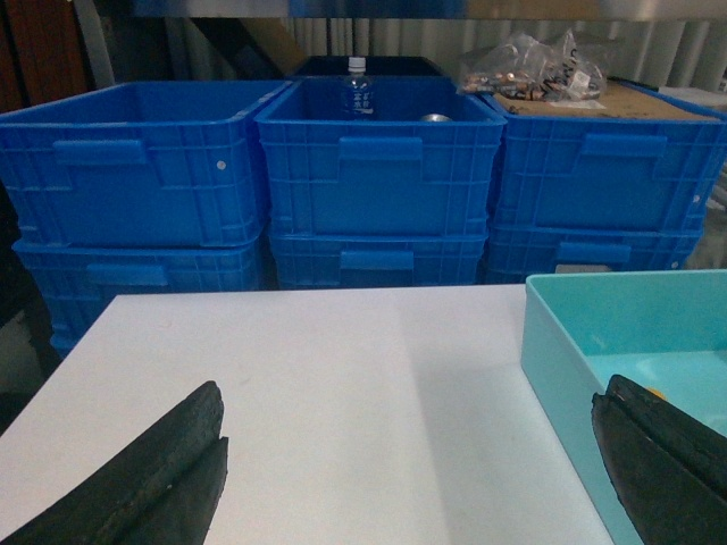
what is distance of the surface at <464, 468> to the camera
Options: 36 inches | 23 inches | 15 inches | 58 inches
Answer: 15 inches
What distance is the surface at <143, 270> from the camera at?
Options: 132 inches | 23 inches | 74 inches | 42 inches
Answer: 23 inches
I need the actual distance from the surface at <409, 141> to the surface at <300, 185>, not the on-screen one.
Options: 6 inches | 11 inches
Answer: 6 inches
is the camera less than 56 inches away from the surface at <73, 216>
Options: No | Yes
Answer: Yes
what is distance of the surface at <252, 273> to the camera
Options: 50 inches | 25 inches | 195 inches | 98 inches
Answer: 25 inches
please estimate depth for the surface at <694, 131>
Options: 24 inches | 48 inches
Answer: 24 inches
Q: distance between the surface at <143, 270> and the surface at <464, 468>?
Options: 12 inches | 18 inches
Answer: 18 inches
